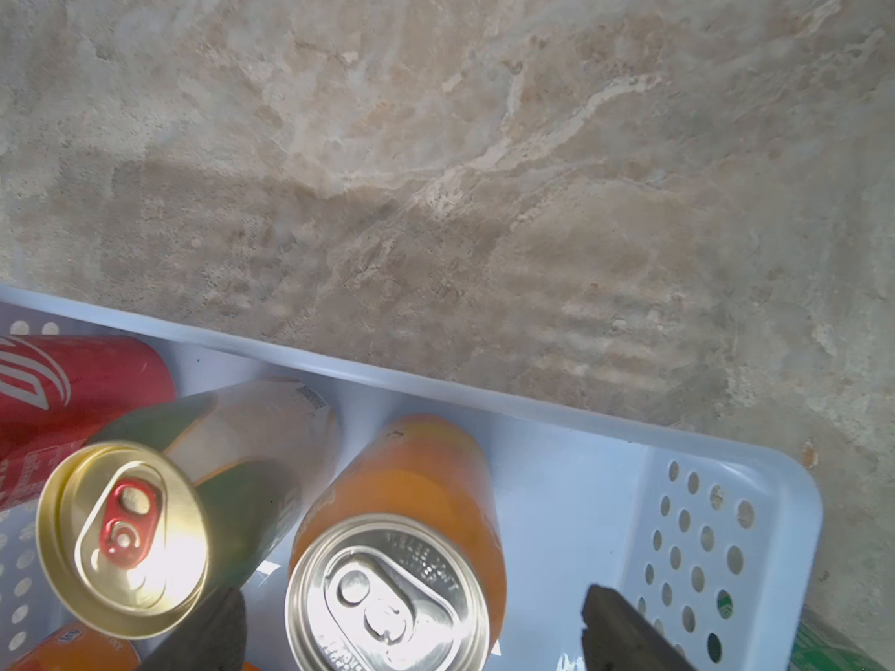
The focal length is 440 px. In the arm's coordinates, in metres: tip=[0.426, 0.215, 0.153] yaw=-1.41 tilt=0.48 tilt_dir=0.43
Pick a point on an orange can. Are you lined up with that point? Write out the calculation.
Orange can: pixel (395, 600)
Going straight down, the gripper lands at: (425, 566)
Offset right in the picture ≈ -0.008 m
Offset up in the picture ≈ -0.009 m
Picture right, in the arm's axes = (cos(yaw), sin(yaw)) = (cos(-1.41), sin(-1.41)) = (0.160, -0.987)
Picture up, in the arm's axes = (-sin(yaw), cos(yaw)) = (0.987, 0.160)
Move = offset right × picture right + offset up × picture up = -0.008 × (0.160, -0.987) + (-0.009) × (0.987, 0.160) = (-0.010, 0.006) m
Goal = tip + move = (0.426, 0.215) + (-0.010, 0.006) = (0.416, 0.221) m
Distance to move = √((-0.010)² + 0.006²) = 0.012 m
Lined up (within 0.02 m)? 0.012 < 0.02, so yes
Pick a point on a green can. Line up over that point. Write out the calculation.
Green can: pixel (183, 492)
Going straight down, the gripper lands at: (425, 566)
Offset right in the picture ≈ -0.068 m
Offset up in the picture ≈ 0.016 m
Picture right, in the arm's axes = (cos(yaw), sin(yaw)) = (cos(-1.41), sin(-1.41)) = (0.160, -0.987)
Picture up, in the arm's axes = (-sin(yaw), cos(yaw)) = (0.987, 0.160)
Move = offset right × picture right + offset up × picture up = -0.068 × (0.160, -0.987) + 0.016 × (0.987, 0.160) = (0.005, 0.070) m
Goal = tip + move = (0.426, 0.215) + (0.005, 0.070) = (0.431, 0.285) m
Distance to move = √(0.005² + 0.070²) = 0.070 m
Lined up to begin with (within 0.02 m)? 0.070 ≥ 0.02, so no
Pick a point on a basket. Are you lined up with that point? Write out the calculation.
Basket: pixel (671, 516)
Going straight down, the gripper lands at: (425, 566)
Offset right in the picture ≈ 0.096 m
Offset up in the picture ≈ -0.012 m (as if seen from straight overhead; perspective puts the point's pixel above the landing spot)
Picture right, in the arm's axes = (cos(yaw), sin(yaw)) = (cos(-1.41), sin(-1.41)) = (0.160, -0.987)
Picture up, in the arm's axes = (-sin(yaw), cos(yaw)) = (0.987, 0.160)
Move = offset right × picture right + offset up × picture up = 0.096 × (0.160, -0.987) + (-0.012) × (0.987, 0.160) = (0.004, -0.097) m
Goal = tip + move = (0.426, 0.215) + (0.004, -0.097) = (0.430, 0.118) m
Distance to move = √(0.004² + (-0.097)²) = 0.097 m
Lined up (within 0.02 m)? 0.097 ≥ 0.02, so no
